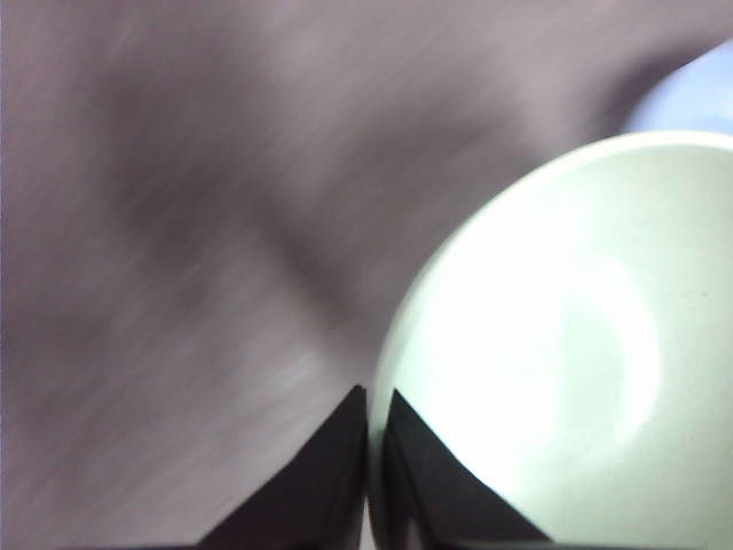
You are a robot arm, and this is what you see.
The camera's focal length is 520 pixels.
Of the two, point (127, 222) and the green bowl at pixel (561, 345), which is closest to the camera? The green bowl at pixel (561, 345) is the nearer one.
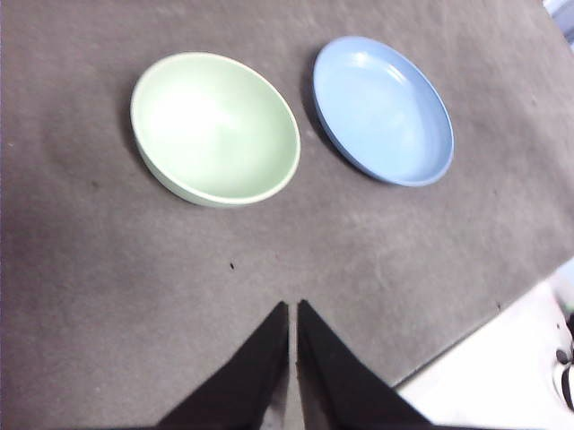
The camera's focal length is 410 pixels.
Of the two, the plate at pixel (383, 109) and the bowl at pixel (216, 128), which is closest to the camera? The bowl is the nearer one.
